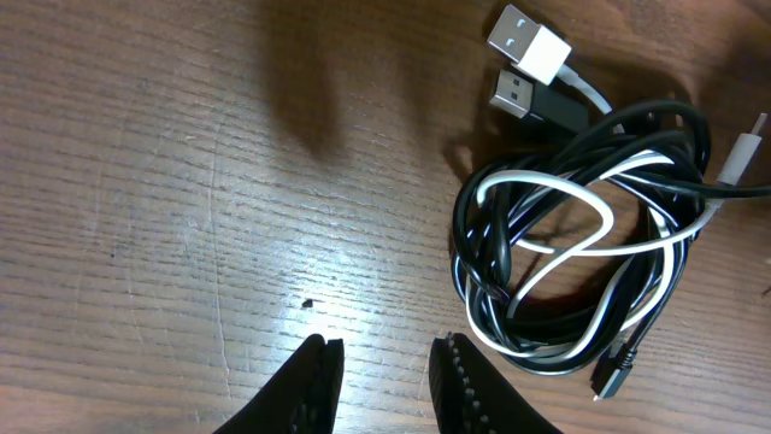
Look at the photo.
How far do I need to slide sideways to line up with the black USB plug at (552, 115) in cm? Roughly is fine. 5 centimetres to the right.
In the direction the gripper is pointing, how far off is the black USB plug at (552, 115) in cm? Roughly is fine. 5 centimetres.
Tell me whether the black USB plug at (552, 115) is above or below the gripper axis in the wrist view, and how far. Report lengths in cm. Roughly is fine. 5 centimetres up.
